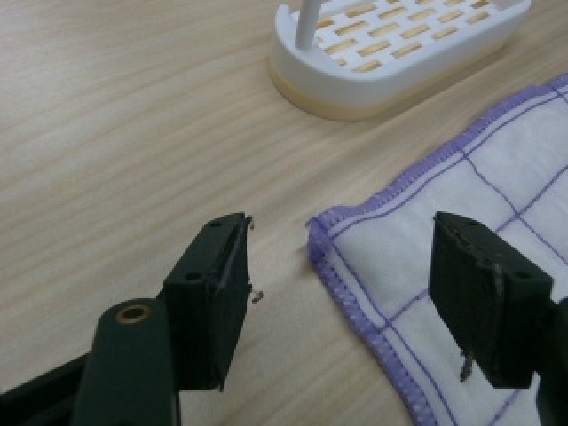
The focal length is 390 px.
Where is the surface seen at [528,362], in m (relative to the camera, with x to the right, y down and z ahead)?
(0.046, 0.028, 0.069)

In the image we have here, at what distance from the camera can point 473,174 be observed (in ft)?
0.560

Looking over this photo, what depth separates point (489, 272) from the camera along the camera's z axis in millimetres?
72

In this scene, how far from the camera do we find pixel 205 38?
0.655 ft

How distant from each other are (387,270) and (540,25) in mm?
221

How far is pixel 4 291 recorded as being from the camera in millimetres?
127

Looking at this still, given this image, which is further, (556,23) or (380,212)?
(556,23)

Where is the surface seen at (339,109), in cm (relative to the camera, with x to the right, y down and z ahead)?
(2.5, -4.7, 17.3)

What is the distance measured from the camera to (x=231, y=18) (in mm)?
210

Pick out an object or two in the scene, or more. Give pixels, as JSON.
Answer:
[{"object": "stand", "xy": [396, 48]}]

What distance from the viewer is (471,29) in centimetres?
18.9

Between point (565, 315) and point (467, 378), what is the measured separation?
76 mm

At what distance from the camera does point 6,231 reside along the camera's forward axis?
0.451 feet

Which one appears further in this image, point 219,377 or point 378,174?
point 378,174

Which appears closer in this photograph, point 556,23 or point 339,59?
point 339,59

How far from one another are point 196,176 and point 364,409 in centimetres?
10.4

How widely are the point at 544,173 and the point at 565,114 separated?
0.051 metres

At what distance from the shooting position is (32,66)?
6.97 inches
